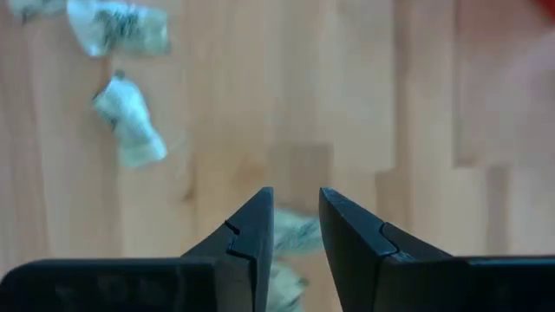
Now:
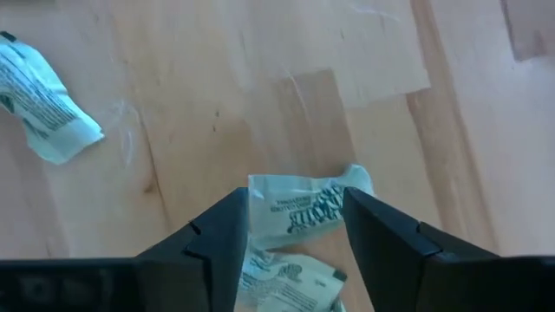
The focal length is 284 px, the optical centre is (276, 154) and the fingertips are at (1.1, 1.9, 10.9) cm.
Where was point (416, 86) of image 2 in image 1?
[385, 166]
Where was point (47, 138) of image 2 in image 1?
[129, 150]
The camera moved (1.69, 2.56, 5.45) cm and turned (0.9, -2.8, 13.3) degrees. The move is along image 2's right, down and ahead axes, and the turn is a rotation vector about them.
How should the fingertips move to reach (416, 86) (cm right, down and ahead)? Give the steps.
Match in image 1: (385, 166)
Lens distortion: small
Corrected for the turn = (385, 166) rotated by (-0.9, 2.8, -13.3) degrees = (401, 143)
Disparity in y = 143 - 86 = 57 px
Pixels from centre = 143 - 154 = -11 px
Depth = (focal length * move down - pixels from centre * move ahead) / disparity = (284 * 2.56 - (-11) * 5.45) / 57 = (727.04 - (-59.95)) / 57 = 786.99 / 57 = 13.8 cm
Right of the camera = (x - centre x) * depth / focal length = (416 - 276) * 13.8 / 284 = 6.8 cm
Down from the camera = (y - centre y) * depth / focal length = (86 - 154) * 13.8 / 284 = -3.3 cm
Offset = (right, down, depth) - fingertips = (6.8, -3.3, 13.8) - (1.1, 1.9, 10.9) = (5.7, -5.2, 2.9) cm
Between the fingers? no
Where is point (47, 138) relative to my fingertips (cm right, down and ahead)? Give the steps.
Match in image 1: (129, 150)
Lens distortion: small
Corrected for the turn = (129, 150) rotated by (-0.9, 2.8, -13.3) degrees = (149, 186)
Disparity in x = 149 - 47 = 102 px
Pixels from centre = 149 - 276 = -127 px
Depth = (focal length * move right - pixels from centre * move ahead) / disparity = (284 * 1.69 - (-127) * 5.45) / 102 = (479.96 - (-692.15)) / 102 = 1172.11 / 102 = 11.5 cm
Right of the camera = (x - centre x) * depth / focal length = (47 - 276) * 11.5 / 284 = -9.3 cm
Down from the camera = (y - centre y) * depth / focal length = (138 - 154) * 11.5 / 284 = -0.6 cm
Offset = (right, down, depth) - fingertips = (-9.3, -0.6, 11.5) - (1.1, 1.9, 10.9) = (-10.4, -2.5, 0.6) cm
Between the fingers? no
